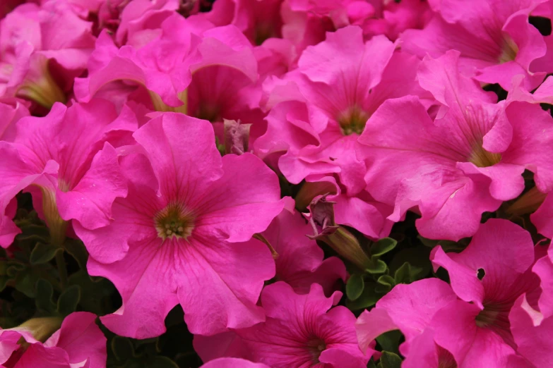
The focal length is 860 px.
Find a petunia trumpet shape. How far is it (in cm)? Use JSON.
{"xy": [185, 231], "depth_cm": 33.3}
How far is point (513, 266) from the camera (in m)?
0.30
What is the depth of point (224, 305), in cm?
30.9
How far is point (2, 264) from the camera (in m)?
0.34
